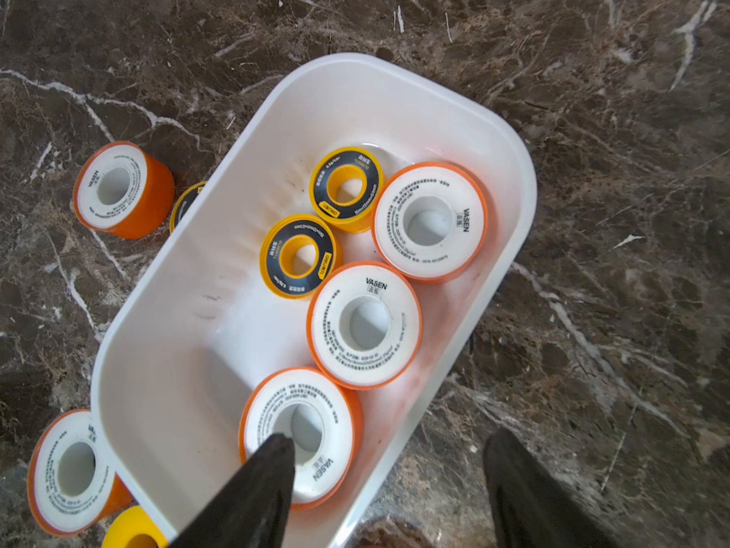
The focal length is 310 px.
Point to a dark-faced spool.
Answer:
(184, 206)

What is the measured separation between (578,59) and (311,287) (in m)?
0.24

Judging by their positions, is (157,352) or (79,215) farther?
(79,215)

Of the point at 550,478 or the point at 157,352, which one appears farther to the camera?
the point at 157,352

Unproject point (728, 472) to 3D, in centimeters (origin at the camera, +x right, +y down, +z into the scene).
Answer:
(19.3, 9.9, 14.8)

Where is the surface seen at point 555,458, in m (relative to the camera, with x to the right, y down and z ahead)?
(0.111, 0.100, 0.170)

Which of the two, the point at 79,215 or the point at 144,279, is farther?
the point at 79,215

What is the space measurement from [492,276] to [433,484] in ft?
0.42

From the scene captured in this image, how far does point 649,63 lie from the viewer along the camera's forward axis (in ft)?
0.65

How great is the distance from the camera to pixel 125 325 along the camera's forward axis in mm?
184

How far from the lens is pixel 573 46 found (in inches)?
8.37

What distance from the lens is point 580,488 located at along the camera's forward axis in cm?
16.4

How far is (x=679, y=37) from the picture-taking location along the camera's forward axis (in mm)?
195

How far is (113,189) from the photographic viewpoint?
272 mm

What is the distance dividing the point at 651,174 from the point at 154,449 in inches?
13.11

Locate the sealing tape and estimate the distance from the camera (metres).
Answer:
(375, 290), 0.189 metres

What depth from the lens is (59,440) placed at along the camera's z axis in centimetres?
23.0

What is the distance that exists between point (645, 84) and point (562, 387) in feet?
0.66

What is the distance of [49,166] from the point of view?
324 mm
